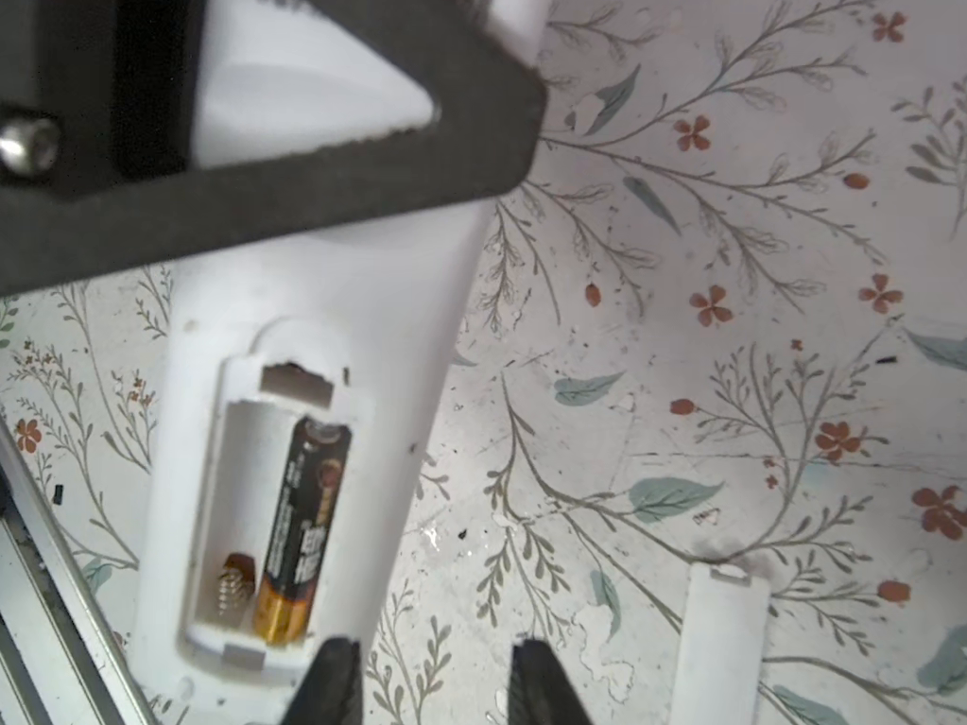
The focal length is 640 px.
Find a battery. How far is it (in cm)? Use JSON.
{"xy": [319, 441], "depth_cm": 11.1}
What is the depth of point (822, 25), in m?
0.236
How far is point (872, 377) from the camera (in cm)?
21.5
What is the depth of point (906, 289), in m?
0.217
